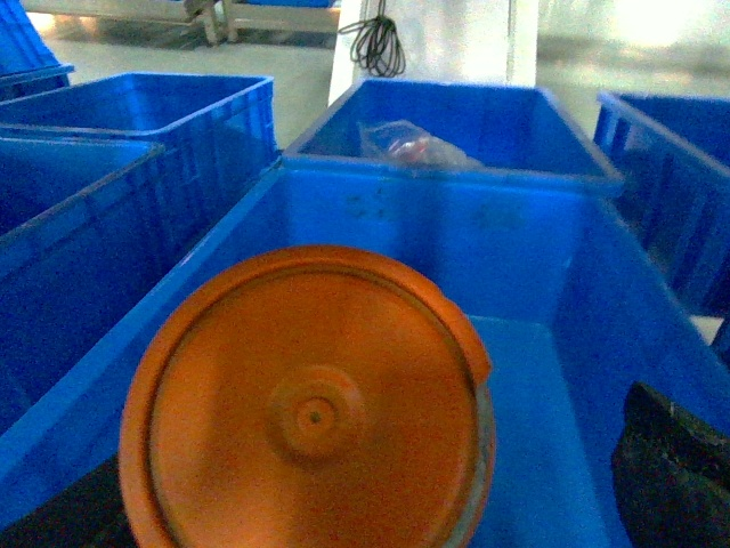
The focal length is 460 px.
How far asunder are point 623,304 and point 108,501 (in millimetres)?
352

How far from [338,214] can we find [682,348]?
32.3 cm

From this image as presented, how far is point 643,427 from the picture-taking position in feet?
0.29

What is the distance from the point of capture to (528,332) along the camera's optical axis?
0.50 meters

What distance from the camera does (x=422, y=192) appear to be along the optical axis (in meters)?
0.45

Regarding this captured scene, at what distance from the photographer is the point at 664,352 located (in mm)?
276

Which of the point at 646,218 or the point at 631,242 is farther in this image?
the point at 646,218

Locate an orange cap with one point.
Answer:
(309,404)

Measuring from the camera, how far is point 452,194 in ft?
1.47

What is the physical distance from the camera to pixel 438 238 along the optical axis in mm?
473

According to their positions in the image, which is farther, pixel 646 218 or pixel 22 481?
pixel 646 218

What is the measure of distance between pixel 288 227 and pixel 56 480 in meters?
0.32

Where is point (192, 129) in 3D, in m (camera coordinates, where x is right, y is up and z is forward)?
(-0.244, 0.210, 0.616)

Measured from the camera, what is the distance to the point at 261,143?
863 mm

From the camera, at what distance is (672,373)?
0.870 feet

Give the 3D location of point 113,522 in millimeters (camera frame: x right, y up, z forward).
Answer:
(-38, -35, 67)

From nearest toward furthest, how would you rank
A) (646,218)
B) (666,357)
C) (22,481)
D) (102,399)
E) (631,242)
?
1. (22,481)
2. (102,399)
3. (666,357)
4. (631,242)
5. (646,218)

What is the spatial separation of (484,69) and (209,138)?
2.221 feet

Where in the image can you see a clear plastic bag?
[405,142]
